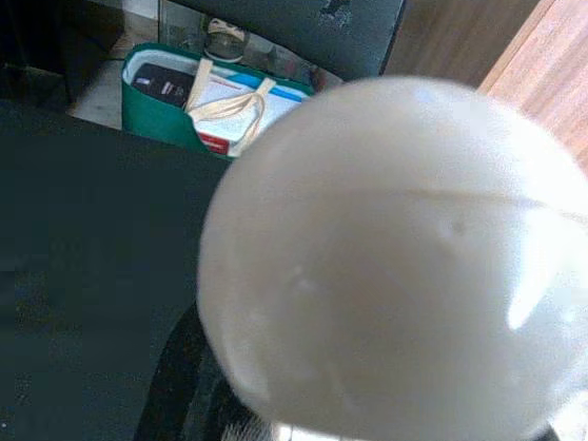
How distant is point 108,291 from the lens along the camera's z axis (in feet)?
1.20

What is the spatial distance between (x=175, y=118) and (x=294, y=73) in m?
0.32

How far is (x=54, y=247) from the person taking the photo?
380mm

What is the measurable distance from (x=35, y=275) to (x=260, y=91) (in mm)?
596

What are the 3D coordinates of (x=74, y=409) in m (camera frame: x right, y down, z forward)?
(-0.159, 0.137, 0.305)

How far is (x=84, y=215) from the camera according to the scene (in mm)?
409

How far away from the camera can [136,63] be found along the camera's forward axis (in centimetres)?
82.5

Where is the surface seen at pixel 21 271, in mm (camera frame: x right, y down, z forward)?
(-232, 44, 359)

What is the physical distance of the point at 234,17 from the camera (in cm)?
33.4

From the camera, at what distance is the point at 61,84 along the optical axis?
92.5 cm

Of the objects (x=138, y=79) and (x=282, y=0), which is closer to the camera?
(x=282, y=0)

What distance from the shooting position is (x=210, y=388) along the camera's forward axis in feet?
0.21

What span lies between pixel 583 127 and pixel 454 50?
0.762 feet

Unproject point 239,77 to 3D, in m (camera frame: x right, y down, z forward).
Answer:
(-0.110, -0.288, 0.862)

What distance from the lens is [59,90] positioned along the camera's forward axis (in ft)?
3.02

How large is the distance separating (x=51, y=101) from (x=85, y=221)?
0.64 m

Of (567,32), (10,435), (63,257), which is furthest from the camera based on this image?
(567,32)

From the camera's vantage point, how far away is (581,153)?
687mm

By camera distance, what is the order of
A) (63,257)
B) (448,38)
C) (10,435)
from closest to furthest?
(10,435), (63,257), (448,38)

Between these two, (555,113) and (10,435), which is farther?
(555,113)

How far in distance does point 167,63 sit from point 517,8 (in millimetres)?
618

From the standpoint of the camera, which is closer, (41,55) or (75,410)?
(75,410)

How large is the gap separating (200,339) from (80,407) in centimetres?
30.1
